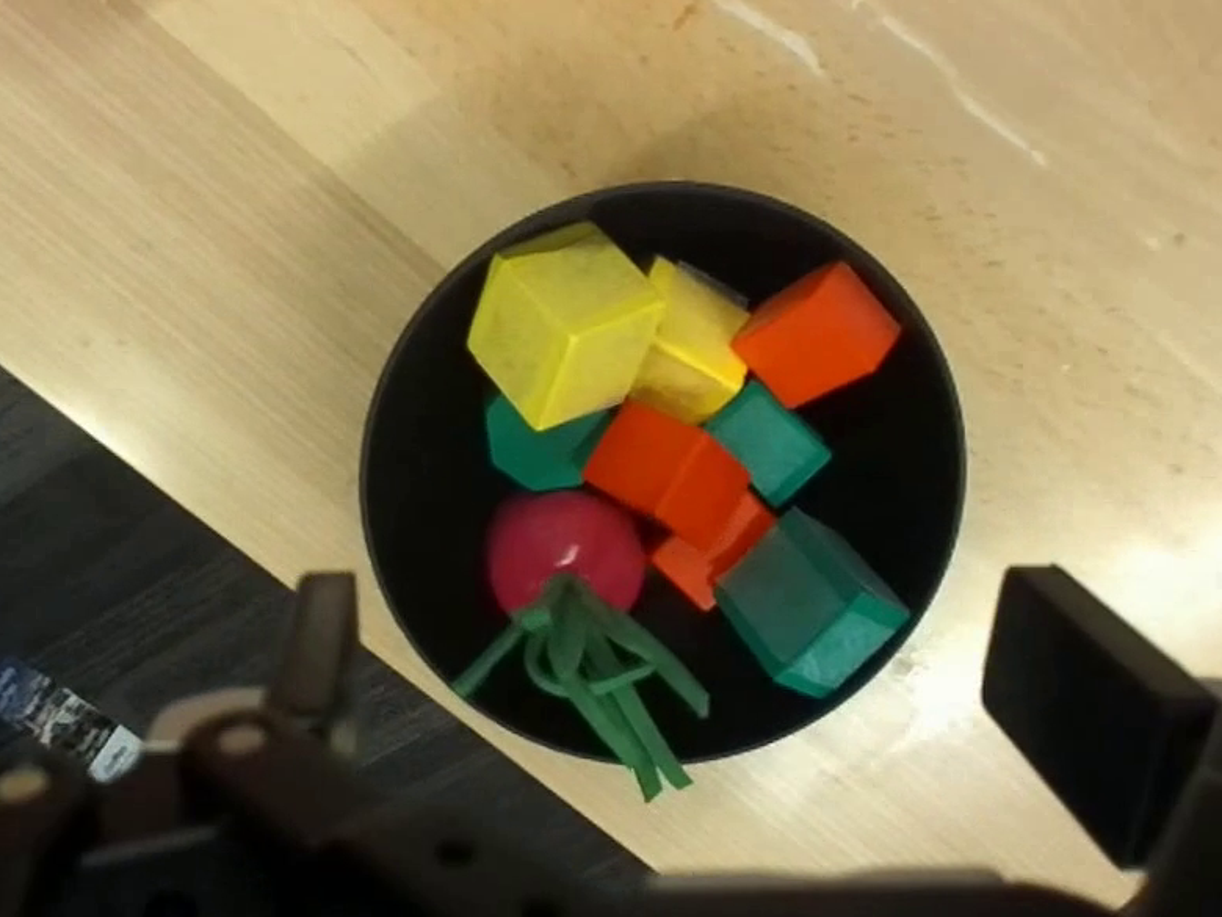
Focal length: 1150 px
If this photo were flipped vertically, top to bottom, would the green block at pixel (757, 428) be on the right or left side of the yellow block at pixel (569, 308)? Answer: Right.
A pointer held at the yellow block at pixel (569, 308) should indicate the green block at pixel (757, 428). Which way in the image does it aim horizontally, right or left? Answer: Right.
